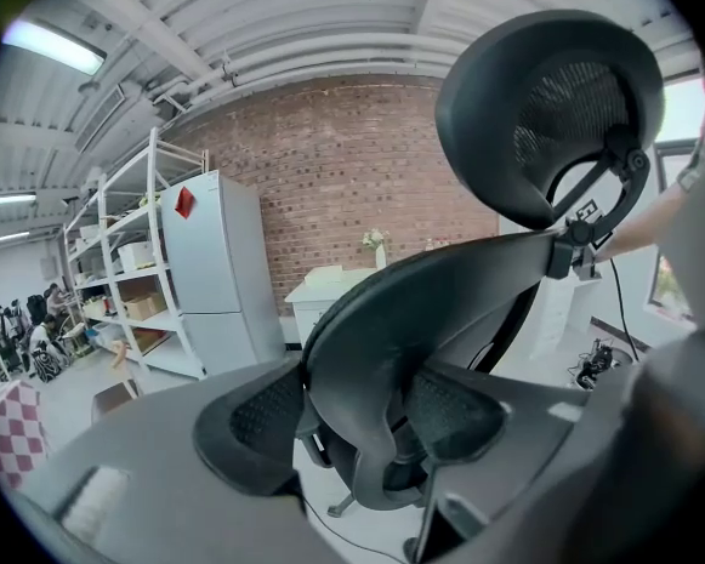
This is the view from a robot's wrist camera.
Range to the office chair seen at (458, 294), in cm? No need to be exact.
Approximately 8 centimetres.
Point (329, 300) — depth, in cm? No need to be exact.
Approximately 102 centimetres.
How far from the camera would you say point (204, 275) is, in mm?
It's about 977 millimetres away.
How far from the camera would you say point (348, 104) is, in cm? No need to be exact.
The camera is 118 centimetres from point (348, 104).
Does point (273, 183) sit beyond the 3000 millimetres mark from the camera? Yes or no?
No
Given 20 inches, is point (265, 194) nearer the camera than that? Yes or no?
No
